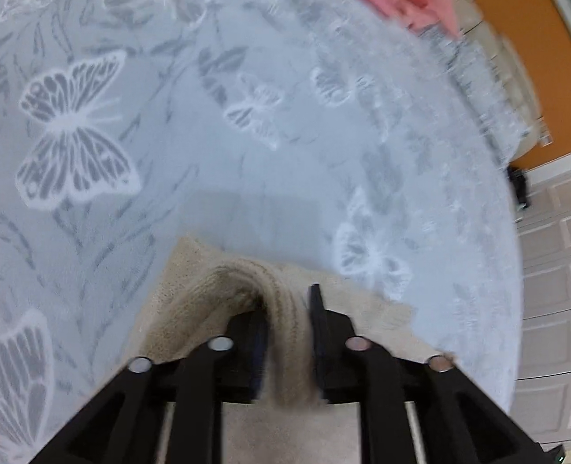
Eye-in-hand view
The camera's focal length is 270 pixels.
Operator: Say the depth of the spot at pixel column 90, row 61. Give it in m. No need to be exact. Leave out the unit.
Robot: 0.12
Operator: is the spot at pixel column 98, row 118 further away than 0.065 m from cam
Write 1 for yes and 0 for no.
Robot: 1
Operator: Depth difference? the spot at pixel column 404, row 22 vs. the spot at pixel column 362, row 5. Give it in m. No need to be exact. Leave out the unit.
Robot: 0.22
Operator: So how far away from us is the spot at pixel column 442, row 55 in this picture? Give it in m. No need to be exact. Leave out the unit.
Robot: 0.88
